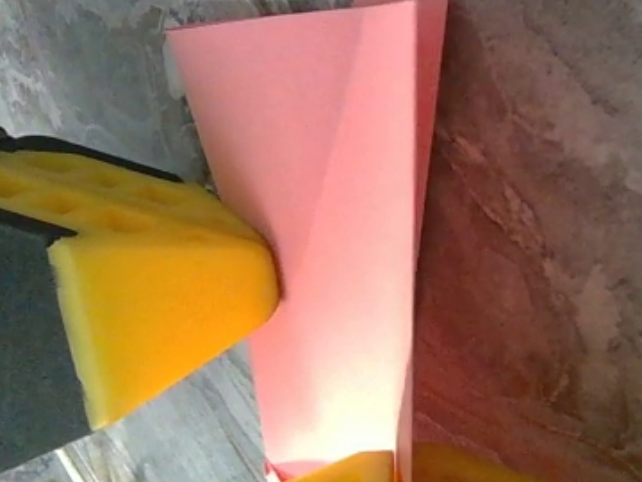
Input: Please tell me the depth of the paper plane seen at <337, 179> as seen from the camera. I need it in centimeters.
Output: 10.6
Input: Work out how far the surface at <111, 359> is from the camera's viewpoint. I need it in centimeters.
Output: 12.2
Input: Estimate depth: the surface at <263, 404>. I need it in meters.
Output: 0.160
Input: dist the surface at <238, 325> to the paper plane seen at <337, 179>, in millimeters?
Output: 41
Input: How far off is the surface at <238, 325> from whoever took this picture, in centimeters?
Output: 13.3
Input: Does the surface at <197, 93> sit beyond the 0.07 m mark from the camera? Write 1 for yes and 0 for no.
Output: 1
